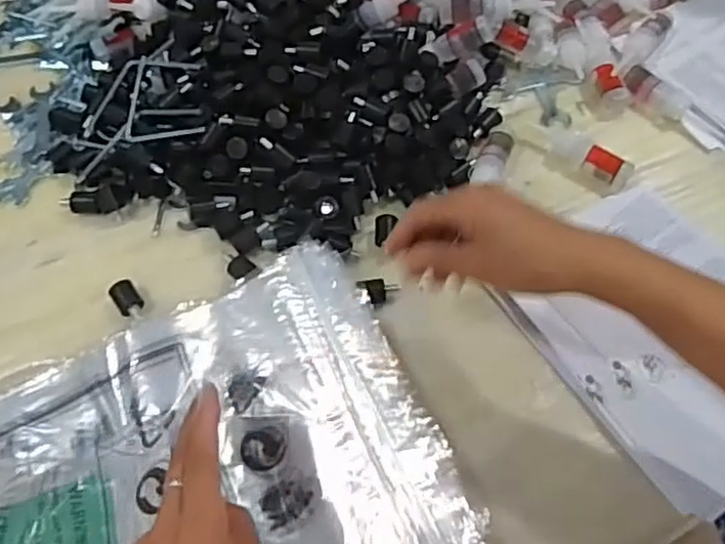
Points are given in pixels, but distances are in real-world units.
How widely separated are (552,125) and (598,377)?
0.809 ft

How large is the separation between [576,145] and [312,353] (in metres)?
0.302

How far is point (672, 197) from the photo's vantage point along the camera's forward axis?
57.9cm

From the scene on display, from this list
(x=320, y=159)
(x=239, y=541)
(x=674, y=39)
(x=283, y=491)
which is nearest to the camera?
(x=239, y=541)

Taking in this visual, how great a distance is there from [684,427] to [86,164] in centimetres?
53.5

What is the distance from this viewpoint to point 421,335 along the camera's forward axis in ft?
1.747

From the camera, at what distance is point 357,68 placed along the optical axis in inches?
23.81

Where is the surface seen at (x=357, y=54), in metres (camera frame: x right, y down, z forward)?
(-0.004, -0.201, 0.609)

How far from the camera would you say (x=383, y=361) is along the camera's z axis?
49.8 centimetres

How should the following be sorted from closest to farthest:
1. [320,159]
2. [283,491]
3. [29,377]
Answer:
[283,491]
[29,377]
[320,159]

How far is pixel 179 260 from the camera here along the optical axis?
0.578 metres

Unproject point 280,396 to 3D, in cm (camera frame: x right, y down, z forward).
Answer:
(-5.8, 8.7, 49.8)

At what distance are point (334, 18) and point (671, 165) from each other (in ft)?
1.110

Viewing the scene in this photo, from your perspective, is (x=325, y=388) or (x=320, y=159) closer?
(x=325, y=388)

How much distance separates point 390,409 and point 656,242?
0.265 meters

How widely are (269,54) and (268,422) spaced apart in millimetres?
317

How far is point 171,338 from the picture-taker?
521 millimetres

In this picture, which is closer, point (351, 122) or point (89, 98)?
point (351, 122)

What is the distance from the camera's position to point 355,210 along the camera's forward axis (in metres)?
0.579

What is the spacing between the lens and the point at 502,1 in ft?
2.085

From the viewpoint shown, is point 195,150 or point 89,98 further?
point 89,98

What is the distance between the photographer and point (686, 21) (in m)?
0.678

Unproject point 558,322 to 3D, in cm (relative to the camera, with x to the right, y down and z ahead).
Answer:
(15.1, 3.7, 52.2)
